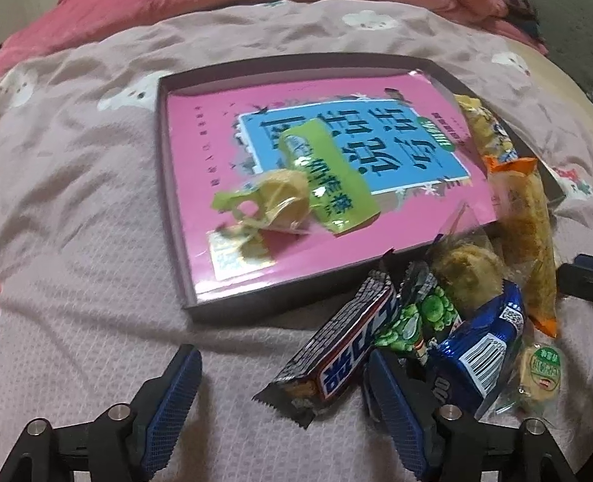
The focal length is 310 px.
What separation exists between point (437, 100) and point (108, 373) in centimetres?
36.4

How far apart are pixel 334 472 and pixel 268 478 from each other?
0.030 metres

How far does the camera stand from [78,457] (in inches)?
2.01

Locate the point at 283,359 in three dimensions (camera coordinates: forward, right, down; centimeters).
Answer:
(13.6, -0.6, 5.5)

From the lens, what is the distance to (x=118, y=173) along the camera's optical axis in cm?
19.2

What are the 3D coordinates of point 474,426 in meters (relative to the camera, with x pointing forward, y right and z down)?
(0.062, 0.049, 0.049)

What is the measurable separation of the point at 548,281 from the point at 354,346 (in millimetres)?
116

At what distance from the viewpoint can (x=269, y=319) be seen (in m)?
0.146

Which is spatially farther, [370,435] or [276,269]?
[276,269]

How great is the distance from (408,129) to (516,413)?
235 millimetres

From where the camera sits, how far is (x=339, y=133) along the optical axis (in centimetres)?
23.5

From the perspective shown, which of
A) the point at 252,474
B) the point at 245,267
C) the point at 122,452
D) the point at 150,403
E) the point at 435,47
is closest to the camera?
the point at 122,452

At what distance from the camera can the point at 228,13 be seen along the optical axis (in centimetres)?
36.7

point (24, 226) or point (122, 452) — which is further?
point (24, 226)

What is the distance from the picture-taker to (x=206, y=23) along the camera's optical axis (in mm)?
357

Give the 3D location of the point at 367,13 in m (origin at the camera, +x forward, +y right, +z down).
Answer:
(0.408, 0.120, -0.386)

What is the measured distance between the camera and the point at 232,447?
110mm

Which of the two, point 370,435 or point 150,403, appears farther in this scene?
point 370,435

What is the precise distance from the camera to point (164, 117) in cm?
21.9

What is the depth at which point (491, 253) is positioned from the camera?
0.428ft

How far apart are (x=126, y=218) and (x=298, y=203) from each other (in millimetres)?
107

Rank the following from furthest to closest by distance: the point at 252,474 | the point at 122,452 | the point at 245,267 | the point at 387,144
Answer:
the point at 387,144
the point at 245,267
the point at 252,474
the point at 122,452
